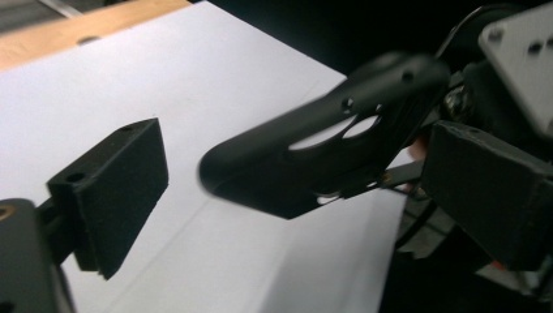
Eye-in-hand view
From this vantage point, how far off is pixel (164, 133)?
1) 19.7 centimeters
2) 34.4 centimeters
2) 34.4 centimeters
How do pixel (34, 20) and pixel (521, 30) compare, which is closer to the camera?
1) pixel (34, 20)
2) pixel (521, 30)
2) pixel (521, 30)
Give the range difference of pixel (119, 46) relative to the thin black case at (312, 157).
1) 15.3 centimeters
2) 27.2 centimeters
2) 27.2 centimeters
